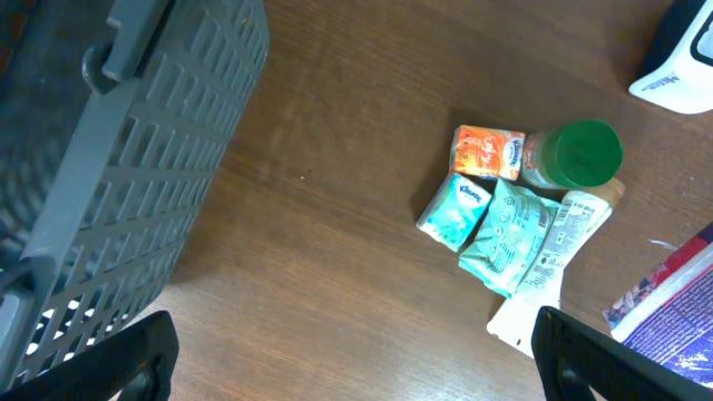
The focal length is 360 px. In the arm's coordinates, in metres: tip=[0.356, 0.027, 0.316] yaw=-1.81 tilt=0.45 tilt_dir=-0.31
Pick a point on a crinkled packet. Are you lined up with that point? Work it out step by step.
Crinkled packet: pixel (449, 218)
Spot straight below the gripper: (347, 227)
Error right in the image ≈ 0.109 m
Error up in the image ≈ 0.013 m
Image right, in the arm's axes = (cos(yaw), sin(yaw)) = (cos(-1.81), sin(-1.81)) = (-0.237, -0.972)
Image up, in the arm's axes = (-sin(yaw), cos(yaw)) = (0.972, -0.237)
Move = error right × image right + error up × image up = 0.109 × (-0.237, -0.972) + 0.013 × (0.972, -0.237) = (-0.013, -0.109) m
New position = tip + move = (0.356, 0.027) + (-0.013, -0.109) = (0.343, -0.082) m
Length of the move = √((-0.013)² + (-0.109)²) = 0.110 m
Lined up (within 0.02 m)? 0.110 ≥ 0.02, so no
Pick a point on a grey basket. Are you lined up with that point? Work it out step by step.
Grey basket: pixel (162, 113)
Spot straight below the gripper: (347, 227)
Error right in the image ≈ -0.112 m
Error up in the image ≈ 0.084 m
Image right, in the arm's axes = (cos(yaw), sin(yaw)) = (cos(-1.81), sin(-1.81)) = (-0.237, -0.972)
Image up, in the arm's axes = (-sin(yaw), cos(yaw)) = (0.972, -0.237)
Move = error right × image right + error up × image up = -0.112 × (-0.237, -0.972) + 0.084 × (0.972, -0.237) = (0.108, 0.089) m
New position = tip + move = (0.356, 0.027) + (0.108, 0.089) = (0.464, 0.116) m
Length of the move = √(0.108² + 0.089²) = 0.140 m
Lined up (within 0.02 m)? 0.140 ≥ 0.02, so no
